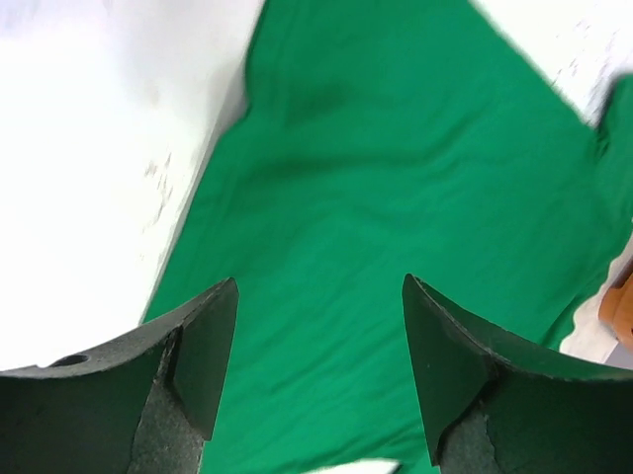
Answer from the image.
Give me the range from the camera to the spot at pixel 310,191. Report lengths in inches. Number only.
11
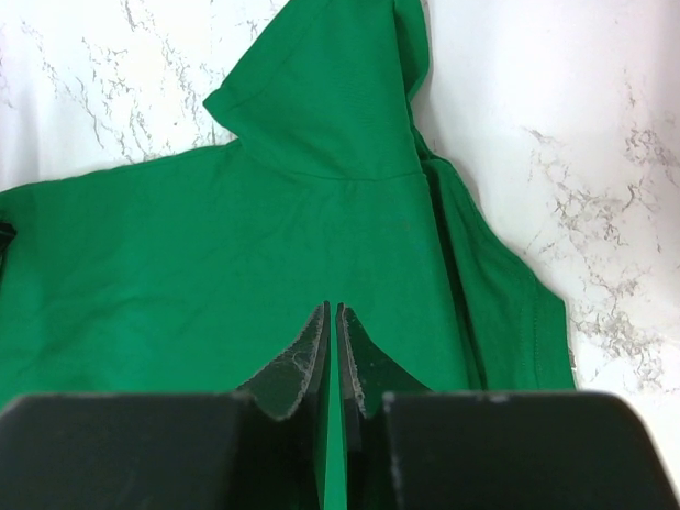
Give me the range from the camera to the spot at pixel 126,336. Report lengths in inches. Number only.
14
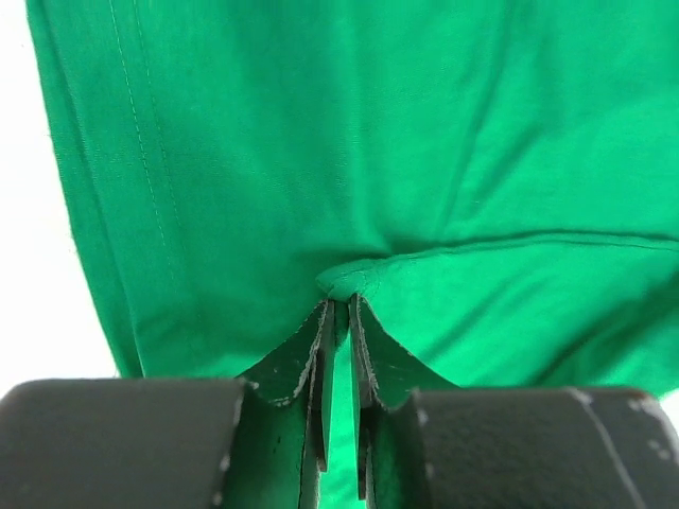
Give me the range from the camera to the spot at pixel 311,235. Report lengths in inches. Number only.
6
